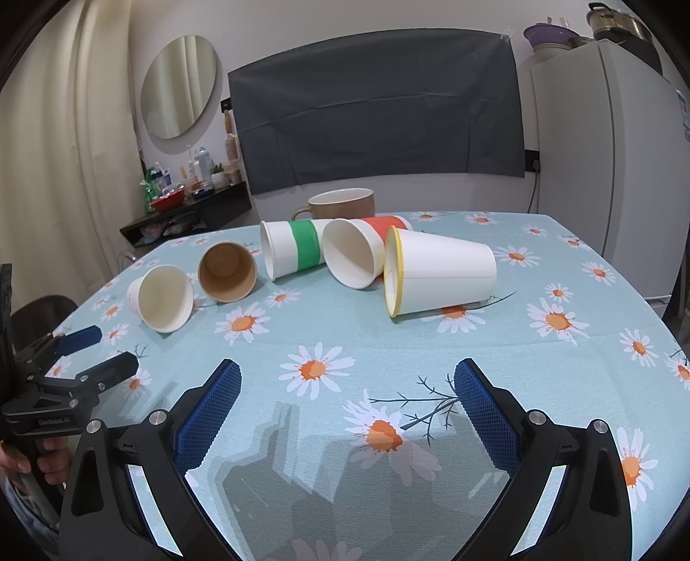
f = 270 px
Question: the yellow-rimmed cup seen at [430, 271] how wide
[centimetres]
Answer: 5.9

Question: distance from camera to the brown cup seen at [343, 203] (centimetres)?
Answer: 34.4

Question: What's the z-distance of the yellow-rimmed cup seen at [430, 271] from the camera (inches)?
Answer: 7.5

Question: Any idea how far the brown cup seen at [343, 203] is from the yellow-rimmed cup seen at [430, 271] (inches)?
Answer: 7.6

